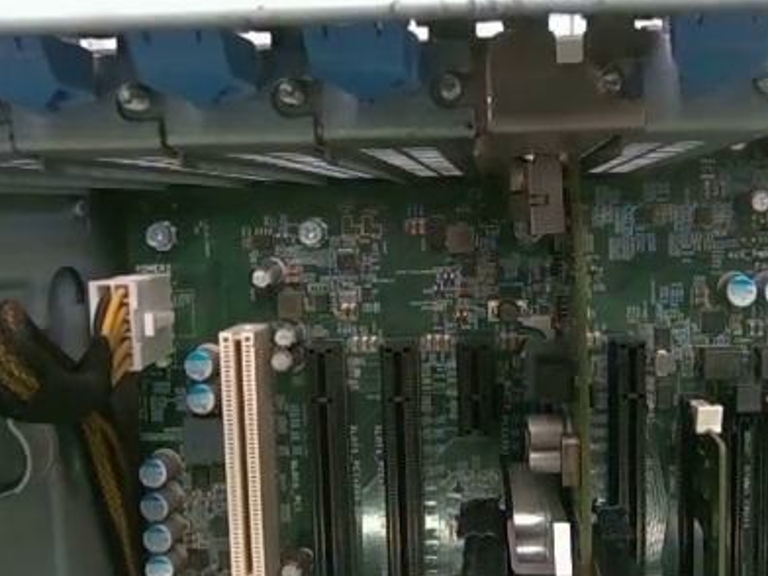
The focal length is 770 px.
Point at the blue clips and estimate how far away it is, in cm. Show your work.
Pixel: (187, 61)
Edge pixels: (134, 67), (261, 67)
Size in pixels = 261 - 134 = 127 px
True size ≈ 1.4 cm
Depth = focal length · true size / size in pixels = 770 · 1.4 / 127 = 8.5 cm
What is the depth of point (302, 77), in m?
0.099
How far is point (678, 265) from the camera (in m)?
0.208
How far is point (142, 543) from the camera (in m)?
0.212
